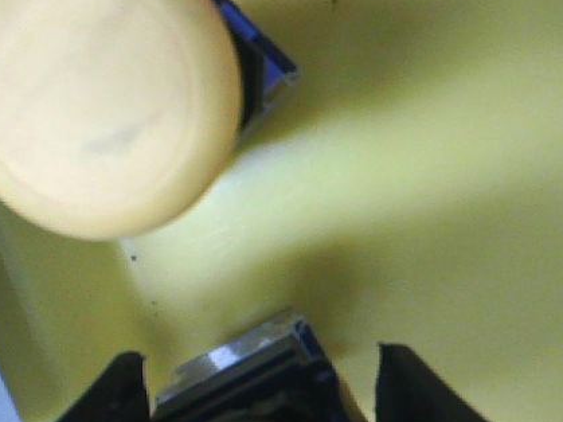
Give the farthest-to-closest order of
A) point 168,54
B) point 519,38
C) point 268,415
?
point 519,38
point 268,415
point 168,54

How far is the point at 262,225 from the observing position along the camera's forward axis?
0.16 metres

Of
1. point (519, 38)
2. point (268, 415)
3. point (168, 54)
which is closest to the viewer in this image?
point (168, 54)

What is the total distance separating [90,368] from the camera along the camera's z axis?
0.490 feet

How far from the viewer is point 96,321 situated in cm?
15.4

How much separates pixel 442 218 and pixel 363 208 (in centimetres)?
1.9

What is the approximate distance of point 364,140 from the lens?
0.16 m

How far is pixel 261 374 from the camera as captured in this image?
0.340 ft

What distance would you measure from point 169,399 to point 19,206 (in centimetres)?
4.9

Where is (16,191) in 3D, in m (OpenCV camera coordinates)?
(-0.034, -0.003, 0.085)

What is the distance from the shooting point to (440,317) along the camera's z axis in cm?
16.4

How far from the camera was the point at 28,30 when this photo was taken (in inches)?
3.17

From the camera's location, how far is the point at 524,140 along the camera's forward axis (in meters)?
0.15

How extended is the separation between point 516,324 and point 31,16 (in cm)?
13.0

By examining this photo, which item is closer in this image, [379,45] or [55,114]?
[55,114]

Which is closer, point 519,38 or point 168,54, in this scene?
point 168,54

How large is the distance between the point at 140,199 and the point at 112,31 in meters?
0.02

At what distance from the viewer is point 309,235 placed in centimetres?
16.2

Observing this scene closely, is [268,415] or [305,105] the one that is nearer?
[268,415]

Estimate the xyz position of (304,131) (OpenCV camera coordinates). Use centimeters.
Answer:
(0.5, -1.9, 15.7)

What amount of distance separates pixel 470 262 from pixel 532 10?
0.06 metres

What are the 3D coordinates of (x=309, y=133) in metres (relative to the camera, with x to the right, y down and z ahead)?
(0.007, -0.018, 0.158)
